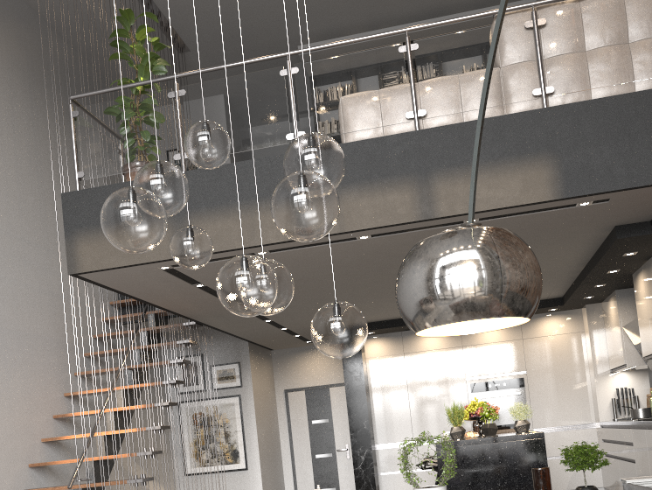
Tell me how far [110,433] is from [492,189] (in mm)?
3984

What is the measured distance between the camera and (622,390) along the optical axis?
28.8 feet

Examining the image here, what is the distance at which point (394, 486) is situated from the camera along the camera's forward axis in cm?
933

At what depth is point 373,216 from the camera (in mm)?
5245

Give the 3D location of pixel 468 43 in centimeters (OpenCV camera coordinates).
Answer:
(95, -131, 547)

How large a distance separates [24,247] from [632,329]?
19.8 feet

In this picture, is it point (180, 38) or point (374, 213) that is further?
point (180, 38)

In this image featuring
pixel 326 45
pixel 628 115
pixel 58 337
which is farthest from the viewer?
pixel 58 337

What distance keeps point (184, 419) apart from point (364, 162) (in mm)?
5749

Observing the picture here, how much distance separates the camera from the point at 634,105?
5.09 metres

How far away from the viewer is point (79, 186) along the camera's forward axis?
5.79m

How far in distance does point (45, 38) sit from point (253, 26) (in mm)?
2245

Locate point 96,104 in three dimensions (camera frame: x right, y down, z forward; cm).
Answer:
(-168, -100, 590)

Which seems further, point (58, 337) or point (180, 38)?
point (180, 38)

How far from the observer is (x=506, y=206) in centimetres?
509

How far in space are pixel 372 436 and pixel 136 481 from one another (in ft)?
13.1

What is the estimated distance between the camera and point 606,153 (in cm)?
506

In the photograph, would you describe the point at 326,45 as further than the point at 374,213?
Yes

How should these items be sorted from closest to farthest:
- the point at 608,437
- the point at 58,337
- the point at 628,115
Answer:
the point at 628,115 → the point at 58,337 → the point at 608,437

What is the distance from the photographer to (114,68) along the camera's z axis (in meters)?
9.77

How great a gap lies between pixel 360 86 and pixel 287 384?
627 centimetres

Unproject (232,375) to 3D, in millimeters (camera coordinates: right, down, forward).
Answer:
(-1222, 1691, 9900)

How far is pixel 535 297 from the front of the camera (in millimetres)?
1622
